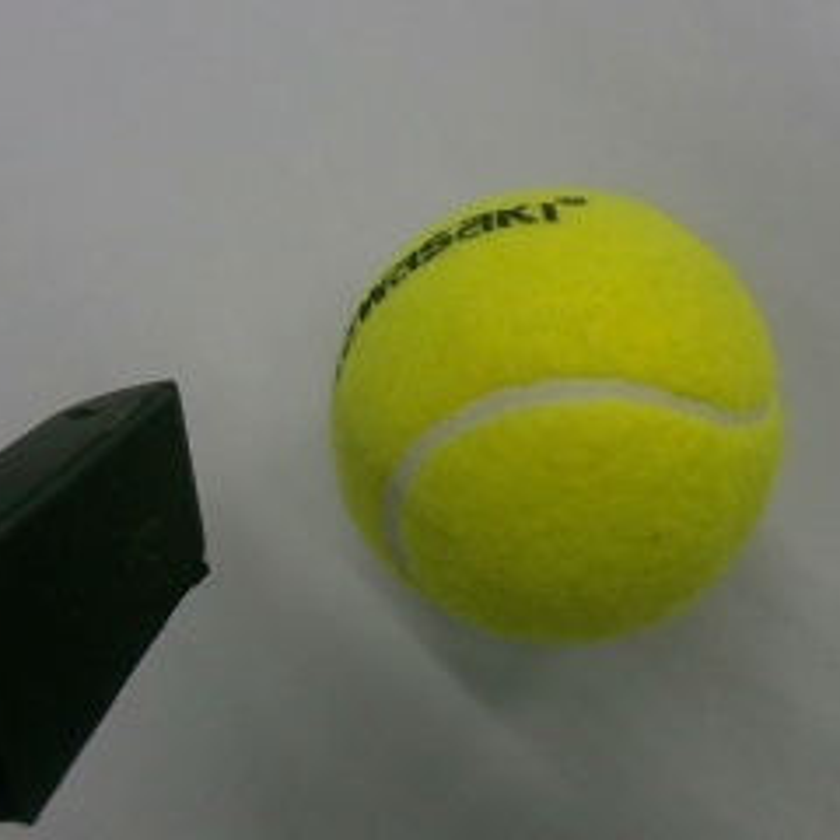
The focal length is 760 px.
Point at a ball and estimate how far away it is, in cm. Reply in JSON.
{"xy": [558, 418], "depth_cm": 8.7}
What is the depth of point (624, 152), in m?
0.163
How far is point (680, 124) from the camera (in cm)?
16.5
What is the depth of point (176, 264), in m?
0.157
